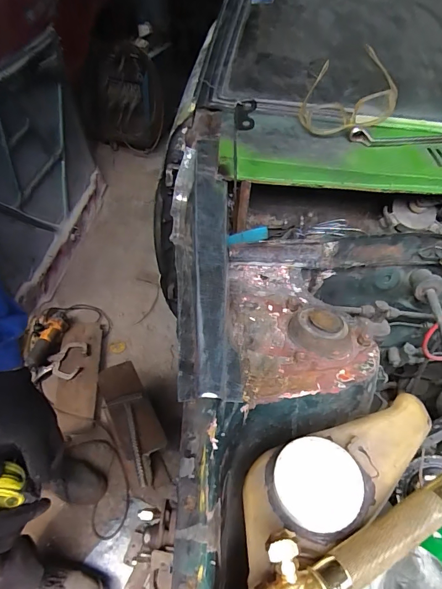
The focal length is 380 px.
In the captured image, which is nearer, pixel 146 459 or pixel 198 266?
pixel 198 266

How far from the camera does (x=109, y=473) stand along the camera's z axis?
127.1 cm

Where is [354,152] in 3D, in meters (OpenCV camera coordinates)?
(0.233, -0.247, 0.655)

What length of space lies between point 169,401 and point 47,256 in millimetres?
921

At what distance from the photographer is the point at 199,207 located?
21.89 inches

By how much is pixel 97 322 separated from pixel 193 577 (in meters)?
1.50

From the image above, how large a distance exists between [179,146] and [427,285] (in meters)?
0.55

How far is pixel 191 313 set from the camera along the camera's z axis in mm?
441

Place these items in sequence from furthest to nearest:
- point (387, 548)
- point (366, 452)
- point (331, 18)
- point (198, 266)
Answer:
point (331, 18) → point (198, 266) → point (366, 452) → point (387, 548)

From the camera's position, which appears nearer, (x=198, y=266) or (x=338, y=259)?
(x=198, y=266)

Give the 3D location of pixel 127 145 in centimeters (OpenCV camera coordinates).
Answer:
(-66.2, -106.3, 267.5)

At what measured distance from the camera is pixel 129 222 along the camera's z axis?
2475mm

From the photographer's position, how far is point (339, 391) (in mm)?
392

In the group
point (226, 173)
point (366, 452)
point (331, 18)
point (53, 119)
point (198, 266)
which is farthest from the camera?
point (53, 119)

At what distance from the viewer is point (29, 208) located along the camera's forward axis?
167.8 cm

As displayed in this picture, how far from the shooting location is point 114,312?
1.76 meters

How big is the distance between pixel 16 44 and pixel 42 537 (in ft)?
5.99

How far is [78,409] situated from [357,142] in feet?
4.17

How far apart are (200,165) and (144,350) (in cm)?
111.1

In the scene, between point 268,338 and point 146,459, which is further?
point 146,459

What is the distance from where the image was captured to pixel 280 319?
0.47 metres

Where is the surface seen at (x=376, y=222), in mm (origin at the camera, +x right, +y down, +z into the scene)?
(291, -135, 705)

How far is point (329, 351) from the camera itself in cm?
41.9
